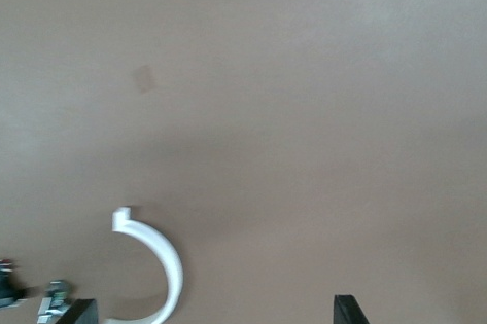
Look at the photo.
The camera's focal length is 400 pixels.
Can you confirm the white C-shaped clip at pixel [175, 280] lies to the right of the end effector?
Nope
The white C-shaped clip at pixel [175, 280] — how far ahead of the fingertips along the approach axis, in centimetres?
Still 34.7cm.
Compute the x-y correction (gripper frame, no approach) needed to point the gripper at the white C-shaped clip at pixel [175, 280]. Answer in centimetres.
Shift 7.9cm left and 13.2cm down.
